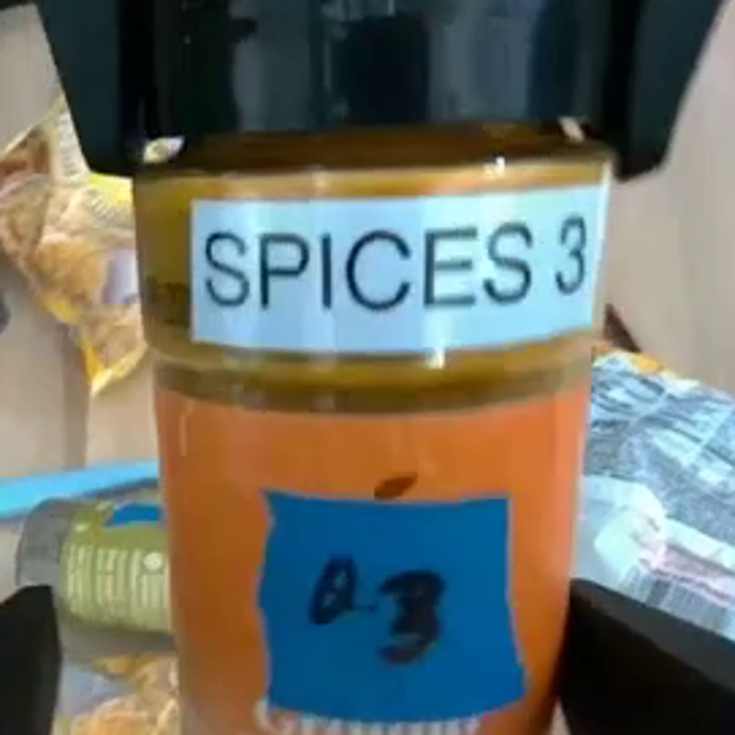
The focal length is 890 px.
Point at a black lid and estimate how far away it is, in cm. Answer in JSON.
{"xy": [193, 69], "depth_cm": 7.6}
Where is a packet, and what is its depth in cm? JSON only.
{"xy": [55, 207], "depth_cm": 36.1}
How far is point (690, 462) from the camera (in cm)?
26.0
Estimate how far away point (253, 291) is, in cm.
7.2
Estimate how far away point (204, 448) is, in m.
0.082
